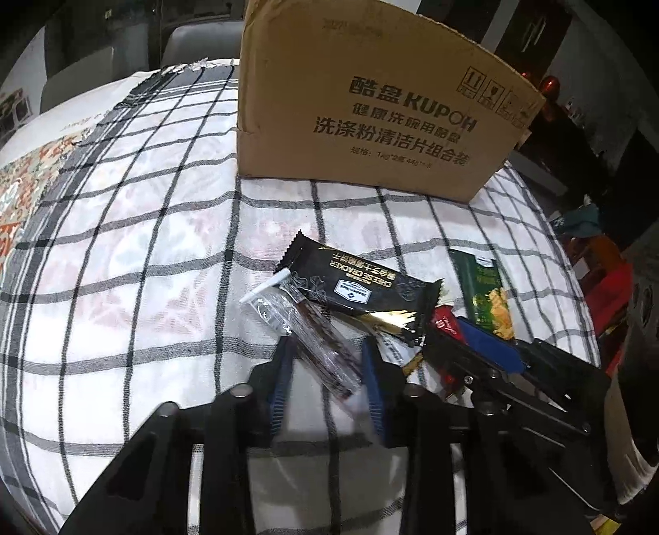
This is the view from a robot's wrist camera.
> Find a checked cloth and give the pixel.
<123, 247>
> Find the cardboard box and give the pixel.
<370, 102>
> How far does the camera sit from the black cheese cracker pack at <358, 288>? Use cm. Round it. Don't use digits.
Fourteen centimetres
